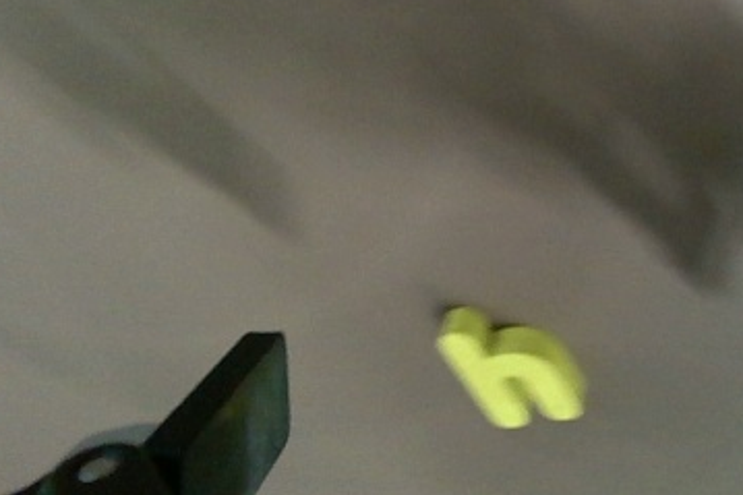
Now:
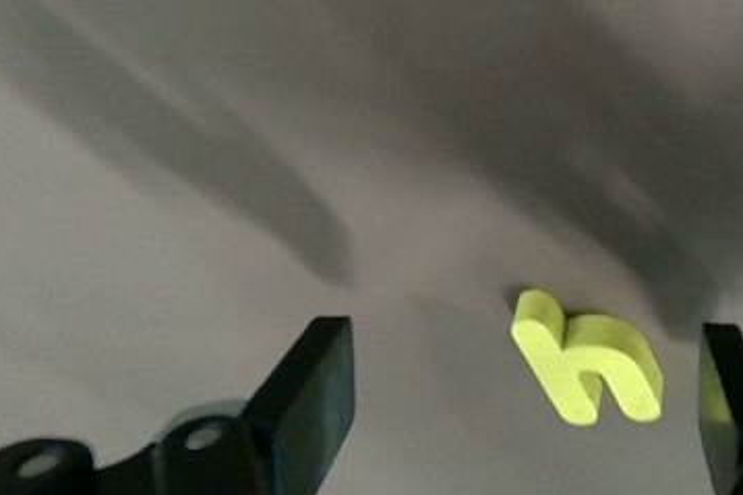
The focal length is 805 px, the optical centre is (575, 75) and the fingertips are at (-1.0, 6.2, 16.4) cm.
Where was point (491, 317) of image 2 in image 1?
[427, 328]
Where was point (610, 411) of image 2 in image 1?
[544, 415]
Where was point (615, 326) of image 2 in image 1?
[535, 334]
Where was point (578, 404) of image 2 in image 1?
[509, 407]
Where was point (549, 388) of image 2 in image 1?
[477, 395]
